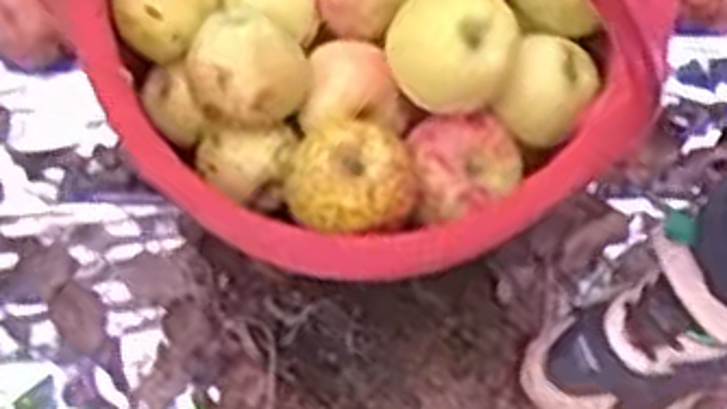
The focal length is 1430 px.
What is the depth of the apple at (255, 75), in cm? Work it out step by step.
Edges: (184, 69), (311, 70)
Physical size ≈ 8.1 cm
Size in the image = √((311 − 184)² + (70 − 69)²) = 127 px
Depth = focal length × physical size / size in the image = 1430 × 8.1 / 127 = 91.2 cm
